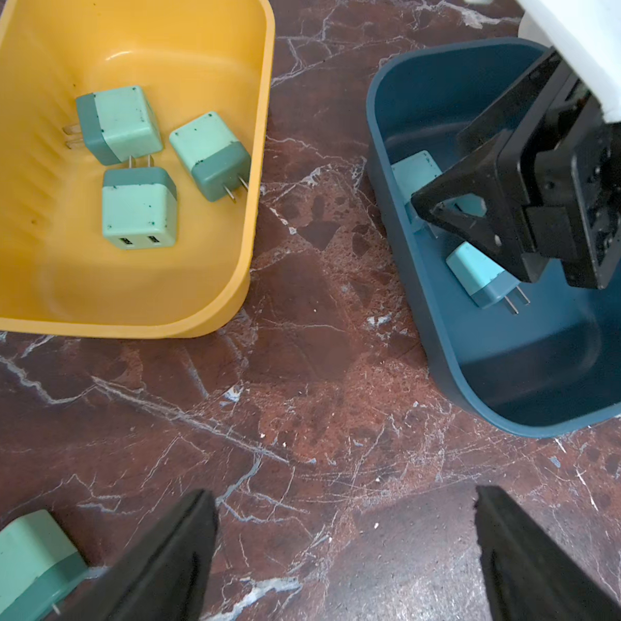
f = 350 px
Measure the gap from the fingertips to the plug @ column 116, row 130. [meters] 0.272 m
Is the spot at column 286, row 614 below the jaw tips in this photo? yes
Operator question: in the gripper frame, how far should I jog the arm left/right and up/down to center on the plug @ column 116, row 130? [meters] left 0.158 m and up 0.082 m
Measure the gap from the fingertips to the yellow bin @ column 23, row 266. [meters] 0.254 m
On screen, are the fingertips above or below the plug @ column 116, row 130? below
